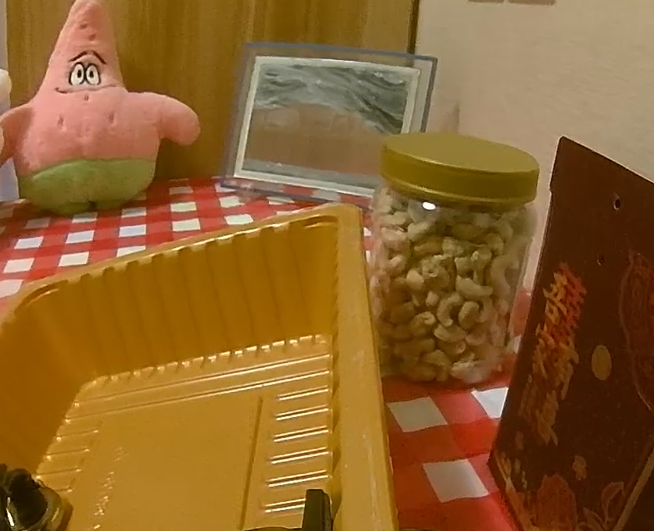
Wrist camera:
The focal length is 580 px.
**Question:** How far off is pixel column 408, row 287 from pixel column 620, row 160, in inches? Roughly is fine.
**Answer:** Approximately 7 inches.

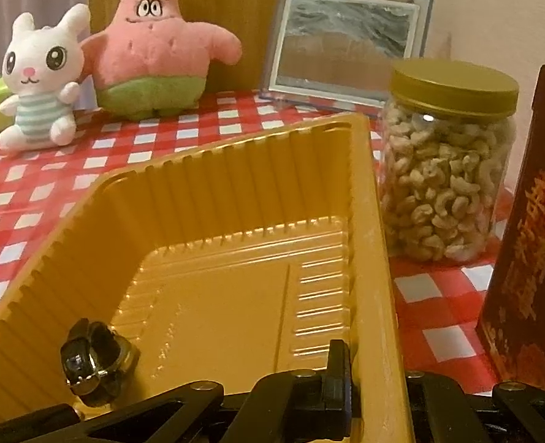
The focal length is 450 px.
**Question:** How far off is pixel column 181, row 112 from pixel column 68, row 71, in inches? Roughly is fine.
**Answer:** Approximately 7 inches.

